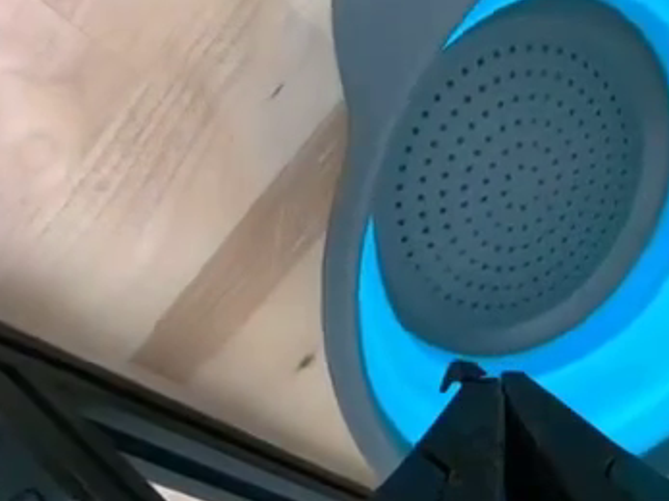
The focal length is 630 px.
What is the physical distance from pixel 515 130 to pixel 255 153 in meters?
0.092

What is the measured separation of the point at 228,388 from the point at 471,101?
5.19 inches

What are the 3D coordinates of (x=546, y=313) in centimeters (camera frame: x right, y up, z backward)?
(8.8, -2.6, -24.9)

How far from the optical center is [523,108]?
218 millimetres

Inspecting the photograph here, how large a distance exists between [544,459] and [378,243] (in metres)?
0.154

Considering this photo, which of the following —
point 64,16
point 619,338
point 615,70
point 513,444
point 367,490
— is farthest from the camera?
point 367,490

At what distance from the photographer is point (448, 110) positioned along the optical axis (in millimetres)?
212

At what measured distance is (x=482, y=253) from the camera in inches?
9.23

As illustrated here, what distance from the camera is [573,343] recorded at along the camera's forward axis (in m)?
0.247

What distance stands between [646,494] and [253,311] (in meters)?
0.174

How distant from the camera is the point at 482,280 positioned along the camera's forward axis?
9.38 inches

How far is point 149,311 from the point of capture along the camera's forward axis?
210 millimetres

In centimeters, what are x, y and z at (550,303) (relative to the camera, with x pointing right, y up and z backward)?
(9.0, -2.2, -24.8)

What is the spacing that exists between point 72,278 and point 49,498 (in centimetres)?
7.0

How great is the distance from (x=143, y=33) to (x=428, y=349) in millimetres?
141

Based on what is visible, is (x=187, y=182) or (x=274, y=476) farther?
(x=274, y=476)

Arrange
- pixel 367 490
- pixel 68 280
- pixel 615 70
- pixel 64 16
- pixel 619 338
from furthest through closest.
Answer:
pixel 367 490, pixel 619 338, pixel 615 70, pixel 68 280, pixel 64 16

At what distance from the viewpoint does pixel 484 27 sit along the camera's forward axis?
7.95 inches

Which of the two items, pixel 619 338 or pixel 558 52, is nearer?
pixel 558 52

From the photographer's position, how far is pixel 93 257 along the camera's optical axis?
0.199 meters

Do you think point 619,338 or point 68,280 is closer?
point 68,280

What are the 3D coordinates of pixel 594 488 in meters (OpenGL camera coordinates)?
(0.027, -0.025, -0.061)

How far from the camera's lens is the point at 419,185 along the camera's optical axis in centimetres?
21.9
